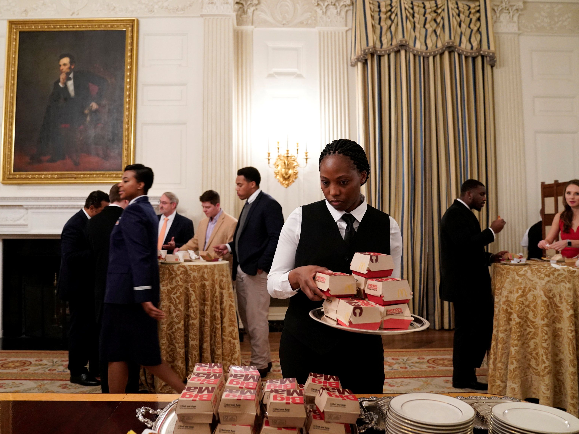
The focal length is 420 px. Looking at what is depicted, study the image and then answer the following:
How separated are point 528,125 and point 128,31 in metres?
5.71

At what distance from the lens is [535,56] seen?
603 centimetres

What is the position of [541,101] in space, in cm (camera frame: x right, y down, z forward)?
(364, -167, 602)

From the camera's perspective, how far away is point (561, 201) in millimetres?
5251

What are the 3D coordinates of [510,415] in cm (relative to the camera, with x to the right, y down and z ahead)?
(48, 43, 90)

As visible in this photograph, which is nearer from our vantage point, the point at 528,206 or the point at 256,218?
the point at 256,218

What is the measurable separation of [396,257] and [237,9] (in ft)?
17.8

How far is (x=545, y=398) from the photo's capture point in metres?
2.70

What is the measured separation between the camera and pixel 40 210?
535cm

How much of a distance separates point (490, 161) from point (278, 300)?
354 cm

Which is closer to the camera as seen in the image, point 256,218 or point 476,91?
point 256,218

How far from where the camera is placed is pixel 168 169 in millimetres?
5573

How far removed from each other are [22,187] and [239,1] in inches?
151

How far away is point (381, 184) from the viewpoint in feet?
19.1

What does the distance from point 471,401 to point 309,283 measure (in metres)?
0.52

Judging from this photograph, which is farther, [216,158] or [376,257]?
[216,158]

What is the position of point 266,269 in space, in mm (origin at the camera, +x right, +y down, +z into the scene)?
(-205, 471, 3797)

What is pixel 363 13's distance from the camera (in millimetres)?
5795

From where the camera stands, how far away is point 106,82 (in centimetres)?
560

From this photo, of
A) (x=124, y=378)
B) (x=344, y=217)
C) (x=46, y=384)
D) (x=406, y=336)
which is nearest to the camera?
(x=344, y=217)

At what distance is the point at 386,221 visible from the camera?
144 cm

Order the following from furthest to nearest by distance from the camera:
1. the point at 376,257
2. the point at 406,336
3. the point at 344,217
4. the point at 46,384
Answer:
the point at 406,336 → the point at 46,384 → the point at 344,217 → the point at 376,257

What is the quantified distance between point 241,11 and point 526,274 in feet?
16.5
